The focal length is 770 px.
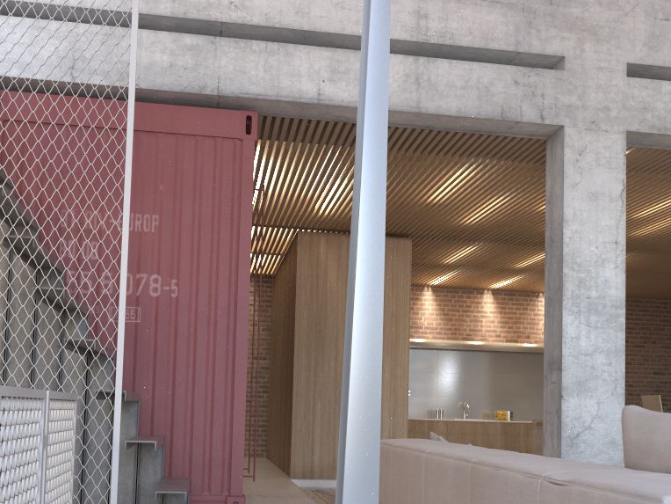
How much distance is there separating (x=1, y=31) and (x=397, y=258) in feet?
18.2

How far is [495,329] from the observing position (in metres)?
14.2

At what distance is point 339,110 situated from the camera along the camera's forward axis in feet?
20.1

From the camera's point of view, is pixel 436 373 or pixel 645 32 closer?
pixel 645 32

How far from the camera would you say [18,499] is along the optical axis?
3.00m

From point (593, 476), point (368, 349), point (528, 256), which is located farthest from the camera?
point (528, 256)

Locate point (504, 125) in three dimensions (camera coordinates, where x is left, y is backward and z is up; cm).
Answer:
(-134, -636, 99)

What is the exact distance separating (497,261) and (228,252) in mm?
6759

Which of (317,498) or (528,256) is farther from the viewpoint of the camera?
(528,256)

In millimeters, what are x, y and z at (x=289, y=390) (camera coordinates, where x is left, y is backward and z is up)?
(609, -10036, -1827)

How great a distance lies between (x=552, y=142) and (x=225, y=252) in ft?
9.28

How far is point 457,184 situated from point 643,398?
2764 mm

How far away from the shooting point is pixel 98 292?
559 cm

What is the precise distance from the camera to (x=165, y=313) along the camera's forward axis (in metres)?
5.64

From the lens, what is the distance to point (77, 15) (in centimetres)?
599

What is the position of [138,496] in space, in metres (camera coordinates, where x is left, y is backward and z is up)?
(1.40, -5.24, -1.72)

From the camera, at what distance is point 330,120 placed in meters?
6.36

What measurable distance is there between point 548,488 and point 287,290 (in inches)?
349

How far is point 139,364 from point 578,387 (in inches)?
132

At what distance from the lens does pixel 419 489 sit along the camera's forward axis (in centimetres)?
348

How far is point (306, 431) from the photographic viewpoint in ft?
30.7

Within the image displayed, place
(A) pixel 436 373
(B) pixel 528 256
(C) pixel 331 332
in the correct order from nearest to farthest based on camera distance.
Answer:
(C) pixel 331 332, (B) pixel 528 256, (A) pixel 436 373

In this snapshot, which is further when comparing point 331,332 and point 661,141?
point 331,332
